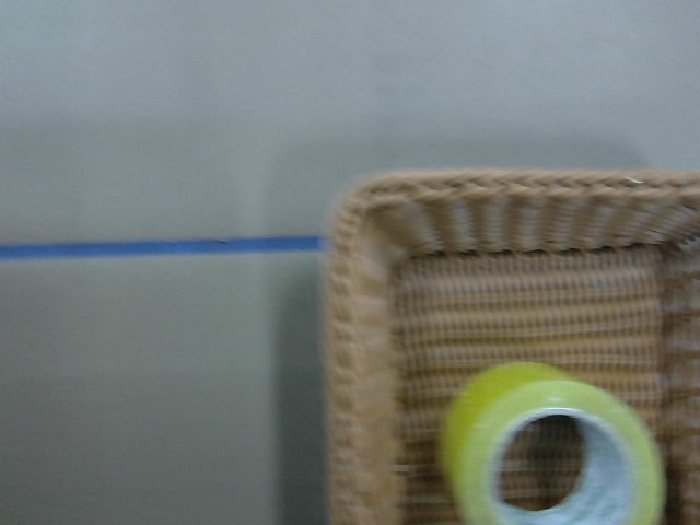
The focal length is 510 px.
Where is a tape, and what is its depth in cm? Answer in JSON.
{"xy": [618, 491], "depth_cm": 29.8}
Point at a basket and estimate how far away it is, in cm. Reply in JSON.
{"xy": [465, 272], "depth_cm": 31.9}
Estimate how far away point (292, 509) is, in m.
0.320
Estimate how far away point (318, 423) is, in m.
0.321
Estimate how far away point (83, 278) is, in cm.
32.7
